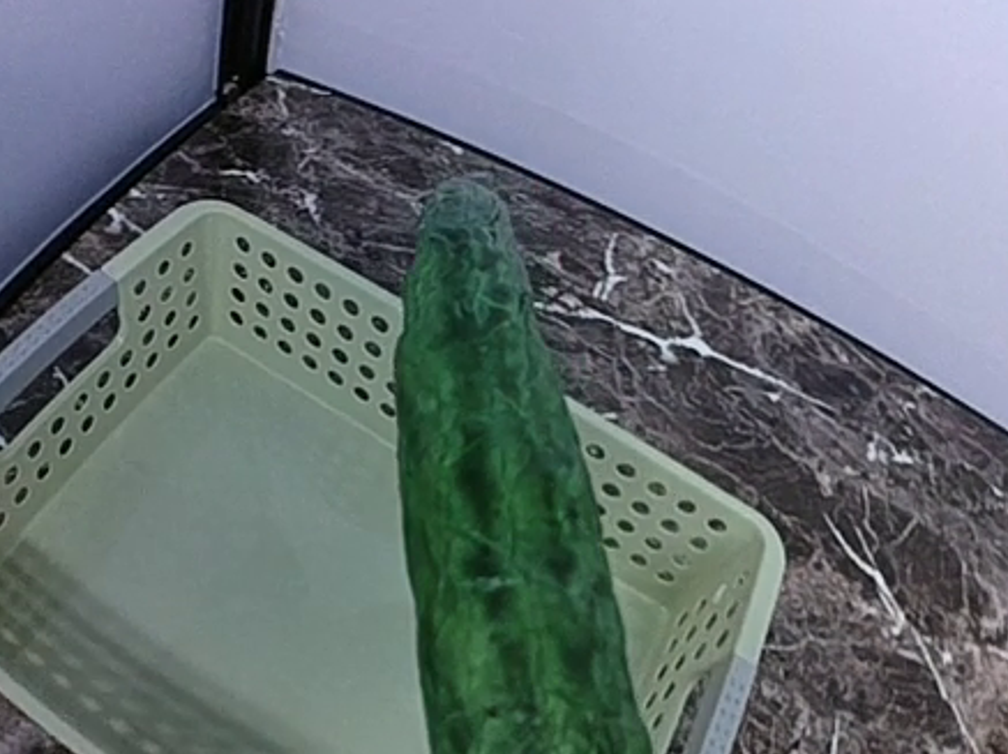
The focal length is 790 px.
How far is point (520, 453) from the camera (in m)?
0.11
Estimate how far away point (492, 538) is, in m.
0.10
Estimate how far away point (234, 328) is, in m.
0.36
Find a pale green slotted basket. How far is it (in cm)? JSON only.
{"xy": [171, 572], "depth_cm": 30.6}
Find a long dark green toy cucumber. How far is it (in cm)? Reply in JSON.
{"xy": [540, 741], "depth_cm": 8.1}
